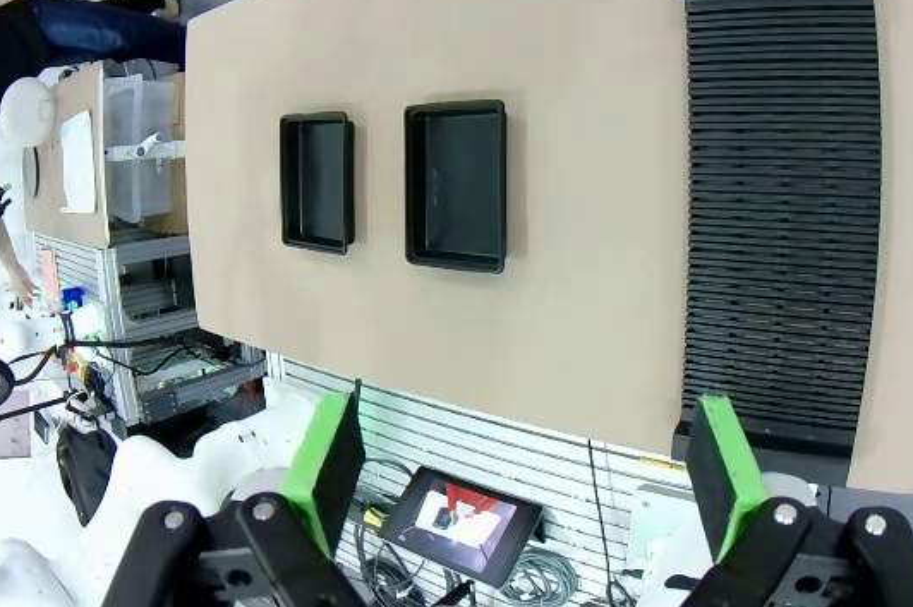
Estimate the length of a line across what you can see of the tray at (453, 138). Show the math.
Real size ≈ 18.8 cm
Edges: (455, 103), (455, 268)
Apparent size = 268 − 103 = 165 px
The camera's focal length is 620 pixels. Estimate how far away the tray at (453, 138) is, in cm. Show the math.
Depth = focal length × real size ÷ apparent size = 620 × 18.8 ÷ 165 = 70.6 cm
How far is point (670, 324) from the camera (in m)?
0.608
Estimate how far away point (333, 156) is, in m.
0.826
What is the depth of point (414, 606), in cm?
107.5
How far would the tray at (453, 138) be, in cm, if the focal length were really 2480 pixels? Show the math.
Depth = focal length × real size ÷ apparent size = 2480 × 18.8 ÷ 165 = 282.6 cm
